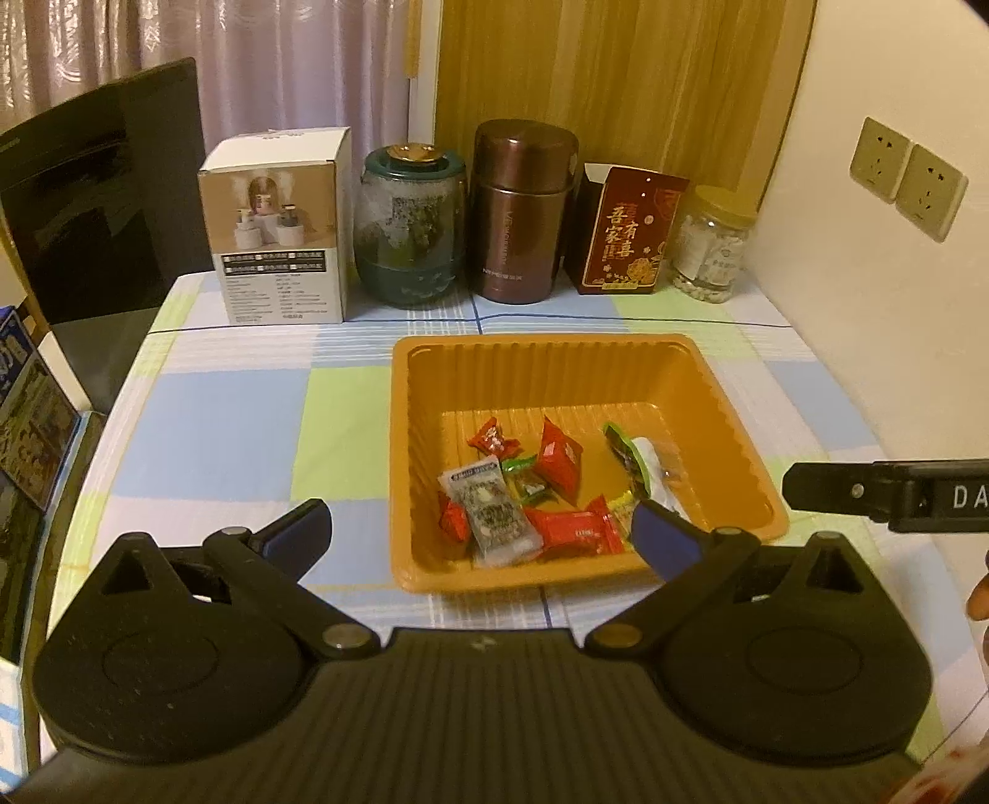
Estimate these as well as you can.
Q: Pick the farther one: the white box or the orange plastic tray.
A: The orange plastic tray.
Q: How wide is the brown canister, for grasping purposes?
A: 10.2 centimetres.
